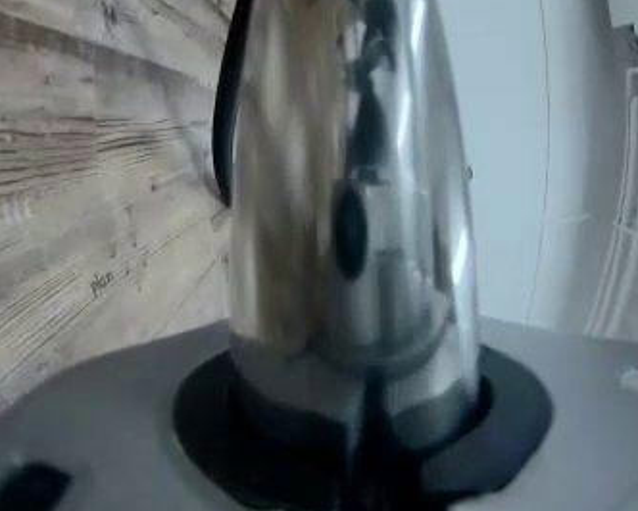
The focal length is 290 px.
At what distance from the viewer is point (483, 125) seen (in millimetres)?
1742

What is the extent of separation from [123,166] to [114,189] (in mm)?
36

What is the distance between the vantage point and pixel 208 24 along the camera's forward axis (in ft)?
1.65

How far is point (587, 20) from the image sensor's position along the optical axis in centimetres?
128.5

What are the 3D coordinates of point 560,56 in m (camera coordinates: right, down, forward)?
(1.915, -1.401, 1.463)

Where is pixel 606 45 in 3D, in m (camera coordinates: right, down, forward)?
(2.512, -1.572, 1.359)

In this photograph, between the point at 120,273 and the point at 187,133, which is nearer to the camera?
the point at 120,273

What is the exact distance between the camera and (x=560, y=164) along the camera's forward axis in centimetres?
184.8

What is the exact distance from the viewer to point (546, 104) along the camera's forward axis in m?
1.64

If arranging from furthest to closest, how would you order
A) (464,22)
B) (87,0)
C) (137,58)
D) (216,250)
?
(464,22) > (216,250) > (137,58) > (87,0)

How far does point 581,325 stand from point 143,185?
3.66 meters

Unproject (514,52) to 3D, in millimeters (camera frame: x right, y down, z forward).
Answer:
(1444, -1376, 1488)

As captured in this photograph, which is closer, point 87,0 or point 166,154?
point 87,0

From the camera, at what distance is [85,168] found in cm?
27.5

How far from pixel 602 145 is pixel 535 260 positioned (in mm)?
1201

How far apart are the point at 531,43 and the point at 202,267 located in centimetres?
252.2

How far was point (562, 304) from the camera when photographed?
2.44 metres

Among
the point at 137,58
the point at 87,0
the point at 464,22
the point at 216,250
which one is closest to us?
the point at 87,0

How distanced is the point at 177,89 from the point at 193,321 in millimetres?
441

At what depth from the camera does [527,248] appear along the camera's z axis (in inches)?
85.23

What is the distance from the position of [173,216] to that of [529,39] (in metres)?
2.52

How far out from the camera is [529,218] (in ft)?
6.72
